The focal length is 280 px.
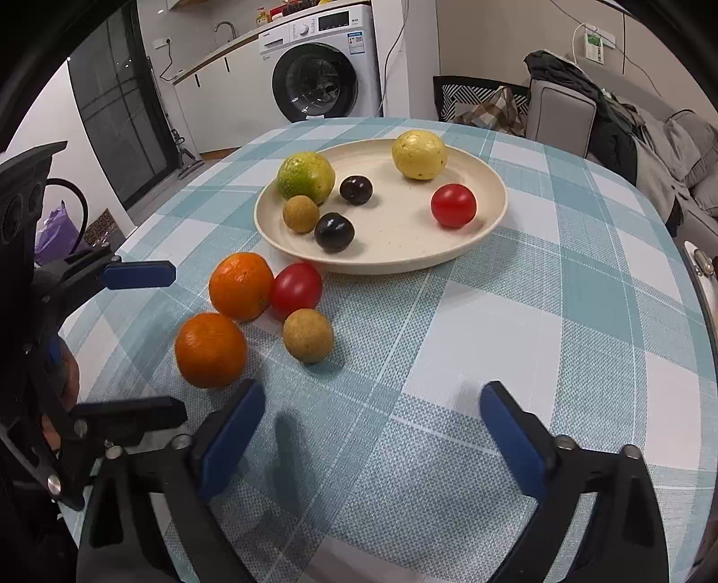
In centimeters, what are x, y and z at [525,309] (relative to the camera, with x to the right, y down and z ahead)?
(9.0, -0.1, 14.5)

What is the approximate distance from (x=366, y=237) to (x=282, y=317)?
0.274 feet

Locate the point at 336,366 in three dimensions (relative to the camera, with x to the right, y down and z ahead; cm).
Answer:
(-1.8, 2.9, 13.7)

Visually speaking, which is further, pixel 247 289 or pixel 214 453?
pixel 247 289

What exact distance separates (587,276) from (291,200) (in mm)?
225

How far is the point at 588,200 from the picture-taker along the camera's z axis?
21.4 cm

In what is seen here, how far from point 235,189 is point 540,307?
336 millimetres

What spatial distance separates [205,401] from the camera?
0.424 feet

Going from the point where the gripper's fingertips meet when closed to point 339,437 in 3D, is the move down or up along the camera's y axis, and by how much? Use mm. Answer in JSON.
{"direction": "down", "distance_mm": 21}

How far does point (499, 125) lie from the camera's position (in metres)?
1.077

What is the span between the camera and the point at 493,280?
0.160 meters

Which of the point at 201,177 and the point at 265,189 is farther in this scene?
the point at 201,177

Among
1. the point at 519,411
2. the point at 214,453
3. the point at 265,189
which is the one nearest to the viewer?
the point at 214,453

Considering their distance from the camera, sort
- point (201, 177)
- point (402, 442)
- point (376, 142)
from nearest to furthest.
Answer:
1. point (402, 442)
2. point (376, 142)
3. point (201, 177)

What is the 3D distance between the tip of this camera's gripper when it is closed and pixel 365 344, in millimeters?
23

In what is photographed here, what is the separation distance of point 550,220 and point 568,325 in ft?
0.364

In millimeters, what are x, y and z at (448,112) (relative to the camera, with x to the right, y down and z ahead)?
(437, -1142, 1242)

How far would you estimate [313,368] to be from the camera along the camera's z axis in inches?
5.40

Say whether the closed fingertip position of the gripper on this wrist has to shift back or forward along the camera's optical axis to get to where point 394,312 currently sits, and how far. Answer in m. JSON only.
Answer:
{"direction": "forward", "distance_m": 0.024}

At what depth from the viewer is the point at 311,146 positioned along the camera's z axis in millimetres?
336

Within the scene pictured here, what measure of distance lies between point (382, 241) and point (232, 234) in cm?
14.1

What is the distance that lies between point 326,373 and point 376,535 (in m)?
0.083

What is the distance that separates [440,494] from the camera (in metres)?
0.095

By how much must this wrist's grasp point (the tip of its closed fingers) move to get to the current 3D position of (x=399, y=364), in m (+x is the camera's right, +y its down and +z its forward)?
(0.012, -0.009, 0.005)

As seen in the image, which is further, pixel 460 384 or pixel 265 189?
pixel 265 189

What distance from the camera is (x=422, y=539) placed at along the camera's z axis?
83mm

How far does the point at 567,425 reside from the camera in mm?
102
